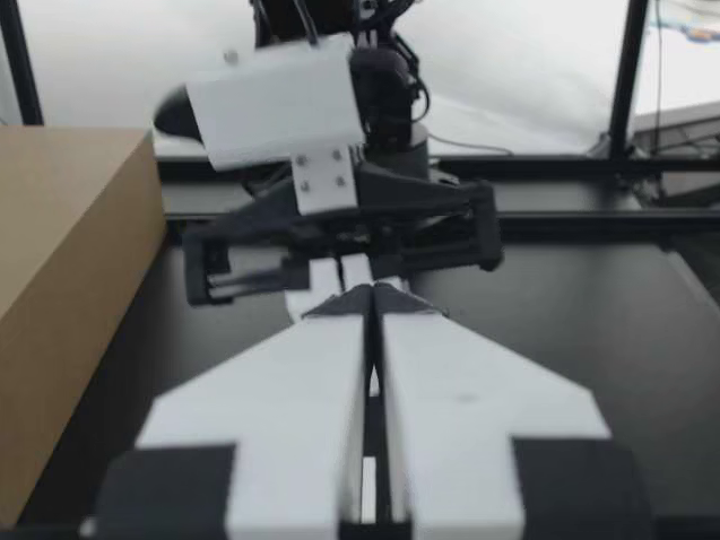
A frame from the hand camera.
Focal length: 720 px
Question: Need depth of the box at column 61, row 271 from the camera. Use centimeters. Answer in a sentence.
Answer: The box at column 61, row 271 has a depth from the camera of 52.1 centimeters.

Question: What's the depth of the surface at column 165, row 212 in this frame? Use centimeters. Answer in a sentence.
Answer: Looking through the camera, the surface at column 165, row 212 is about 79.3 centimeters away.

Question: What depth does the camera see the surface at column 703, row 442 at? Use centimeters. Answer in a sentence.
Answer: From the lens, the surface at column 703, row 442 is about 50.8 centimeters away.

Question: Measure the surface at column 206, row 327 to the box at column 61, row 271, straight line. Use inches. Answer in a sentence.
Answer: A straight line from the surface at column 206, row 327 to the box at column 61, row 271 would be 5.9 inches long.

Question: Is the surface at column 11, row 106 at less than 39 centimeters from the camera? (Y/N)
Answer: N.

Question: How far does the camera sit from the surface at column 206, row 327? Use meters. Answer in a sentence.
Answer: The range from the camera to the surface at column 206, row 327 is 0.639 meters.

